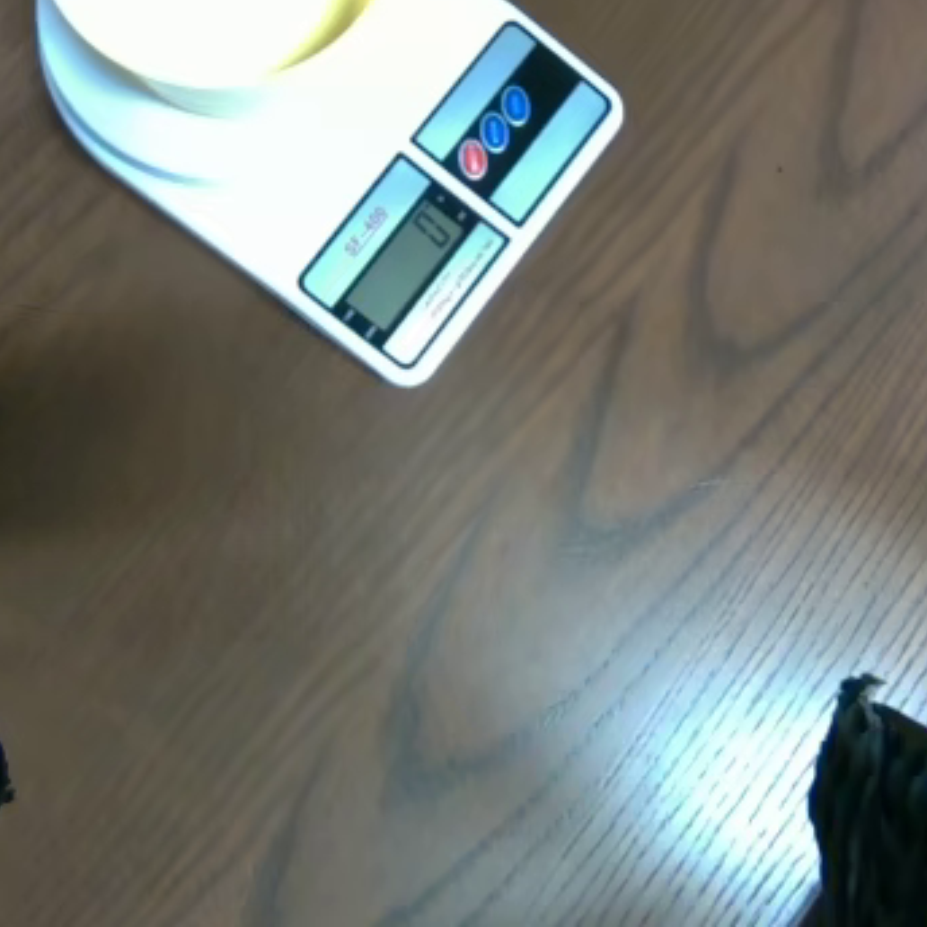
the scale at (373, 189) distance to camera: 340 mm
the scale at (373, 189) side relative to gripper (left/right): left
